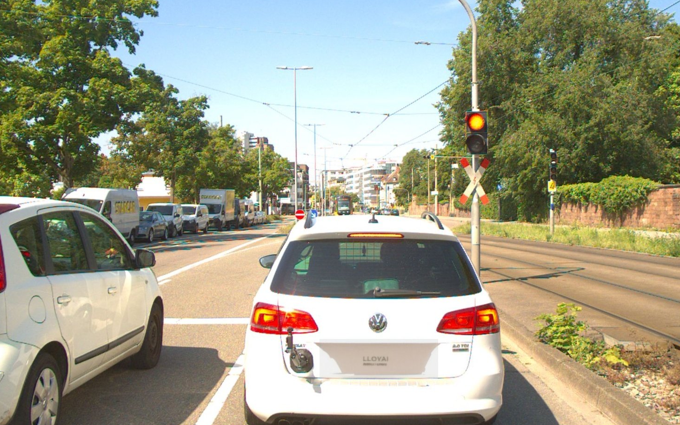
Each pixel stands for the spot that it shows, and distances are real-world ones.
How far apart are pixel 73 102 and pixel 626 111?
119 feet

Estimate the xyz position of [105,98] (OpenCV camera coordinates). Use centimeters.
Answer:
(-985, -458, 3181)

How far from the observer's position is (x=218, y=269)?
18956mm

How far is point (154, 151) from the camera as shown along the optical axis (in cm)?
4648

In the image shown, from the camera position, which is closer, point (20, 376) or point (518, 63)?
point (20, 376)

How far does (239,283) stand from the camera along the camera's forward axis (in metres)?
15.3

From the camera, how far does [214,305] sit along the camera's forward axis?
1186cm

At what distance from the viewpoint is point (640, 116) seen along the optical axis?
2178 inches

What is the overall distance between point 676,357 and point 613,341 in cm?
81

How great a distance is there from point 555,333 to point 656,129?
54323 mm

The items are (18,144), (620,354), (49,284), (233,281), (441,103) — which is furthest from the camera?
(441,103)

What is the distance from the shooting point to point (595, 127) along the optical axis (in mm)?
49679

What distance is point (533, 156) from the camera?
5140cm

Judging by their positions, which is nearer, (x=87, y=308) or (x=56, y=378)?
(x=56, y=378)

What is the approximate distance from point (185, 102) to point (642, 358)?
52.1 metres

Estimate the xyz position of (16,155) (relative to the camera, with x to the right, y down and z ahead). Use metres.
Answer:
(-15.34, -2.60, 36.09)

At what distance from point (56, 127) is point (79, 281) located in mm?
29515

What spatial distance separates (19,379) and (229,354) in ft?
12.1

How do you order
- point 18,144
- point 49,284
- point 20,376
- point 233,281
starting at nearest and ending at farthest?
point 20,376, point 49,284, point 233,281, point 18,144

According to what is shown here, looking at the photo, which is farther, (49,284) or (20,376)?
(49,284)

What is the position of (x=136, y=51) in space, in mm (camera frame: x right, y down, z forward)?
(-9622, -7257, 35811)

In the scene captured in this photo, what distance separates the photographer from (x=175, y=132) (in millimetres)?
55061

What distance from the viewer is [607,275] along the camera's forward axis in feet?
48.0
